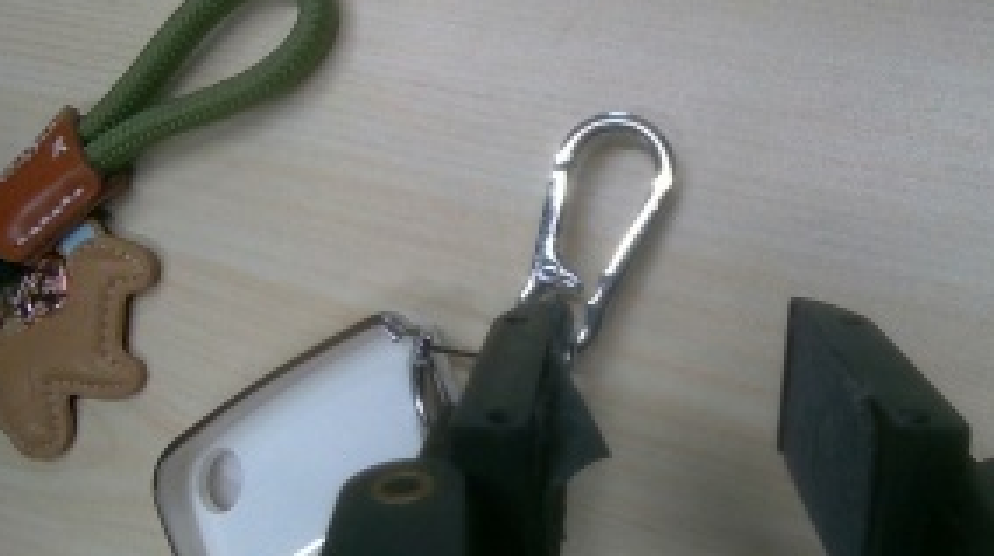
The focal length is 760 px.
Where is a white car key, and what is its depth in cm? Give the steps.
Pixel: (306, 473)
Edges: (172, 545), (463, 351)
Size in the image = √((463 − 172)² + (545 − 351)²) = 350 px
Physical size ≈ 7.2 cm
Depth = focal length × physical size / size in the image = 760 × 7.2 / 350 = 15.6 cm
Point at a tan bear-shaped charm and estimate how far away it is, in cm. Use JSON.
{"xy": [54, 351], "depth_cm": 17.9}
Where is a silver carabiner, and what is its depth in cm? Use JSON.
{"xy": [603, 218], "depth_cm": 14.6}
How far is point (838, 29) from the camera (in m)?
0.134
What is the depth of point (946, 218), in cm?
12.9
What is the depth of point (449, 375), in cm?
15.1
